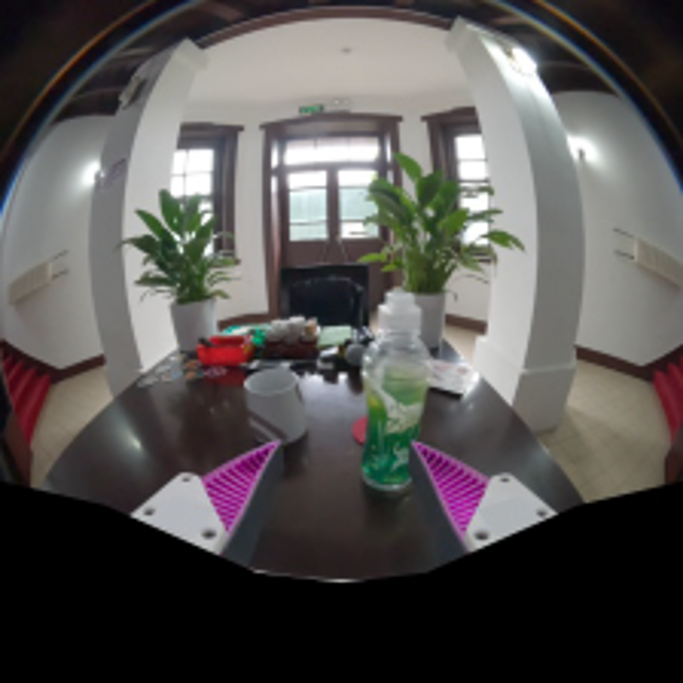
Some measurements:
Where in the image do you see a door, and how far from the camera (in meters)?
<324, 199>, 3.13 meters
